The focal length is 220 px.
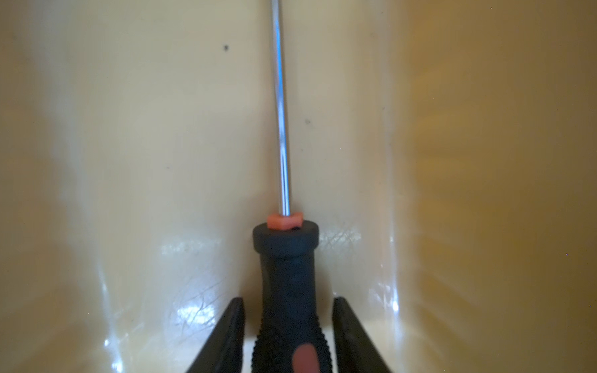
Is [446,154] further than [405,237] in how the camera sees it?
No

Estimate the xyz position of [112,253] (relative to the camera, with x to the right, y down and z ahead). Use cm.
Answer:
(-7.7, 2.6, 9.2)

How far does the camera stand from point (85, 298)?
0.089m

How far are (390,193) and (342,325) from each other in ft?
0.182

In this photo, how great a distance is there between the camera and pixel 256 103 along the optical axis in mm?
93

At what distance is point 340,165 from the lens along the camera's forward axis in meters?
0.101

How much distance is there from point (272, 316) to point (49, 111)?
0.107 m

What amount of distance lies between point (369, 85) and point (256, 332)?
0.377ft

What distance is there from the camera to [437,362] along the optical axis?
95 millimetres

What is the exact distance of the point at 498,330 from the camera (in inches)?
2.78

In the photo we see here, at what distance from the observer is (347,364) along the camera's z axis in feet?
0.240

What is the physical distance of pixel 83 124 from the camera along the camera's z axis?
0.276ft

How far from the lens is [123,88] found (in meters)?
0.085

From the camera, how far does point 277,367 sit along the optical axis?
0.260 feet

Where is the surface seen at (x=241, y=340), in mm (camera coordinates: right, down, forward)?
(-22, 57, 89)

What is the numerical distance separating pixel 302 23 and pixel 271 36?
0.014m

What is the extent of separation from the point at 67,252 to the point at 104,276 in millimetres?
16

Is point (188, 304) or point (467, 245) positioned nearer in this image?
point (467, 245)

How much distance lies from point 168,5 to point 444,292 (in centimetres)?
14.8

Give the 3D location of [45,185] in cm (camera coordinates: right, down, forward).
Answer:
(-9.1, -0.1, 7.9)
